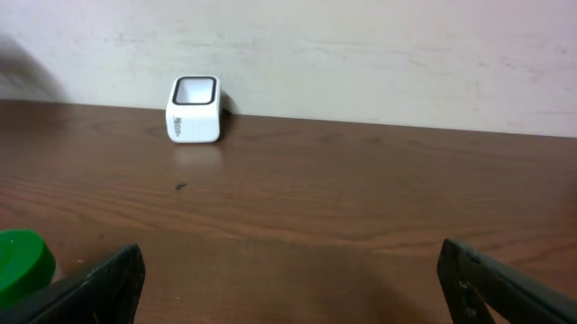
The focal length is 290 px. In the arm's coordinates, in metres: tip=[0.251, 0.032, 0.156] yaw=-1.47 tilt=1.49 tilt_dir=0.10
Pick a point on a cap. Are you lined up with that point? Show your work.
Cap: at (27, 257)
Where the gripper would land if it went straight down: below the image
Gap right in the image ≈ -0.172 m
Gap up in the image ≈ 0.071 m
Image right, in the arm's axes = (cos(yaw), sin(yaw)) = (cos(-1.47), sin(-1.47)) = (0.101, -0.995)
Image up, in the arm's axes = (-sin(yaw), cos(yaw)) = (0.995, 0.101)
Move = gap right × image right + gap up × image up = -0.172 × (0.101, -0.995) + 0.071 × (0.995, 0.101) = (0.053, 0.178) m
New position = tip + move = (0.251, 0.032) + (0.053, 0.178) = (0.304, 0.210) m
Length of the move = √(0.053² + 0.178²) = 0.186 m
Lined up (within 0.02 m)? 0.186 ≥ 0.02, so no
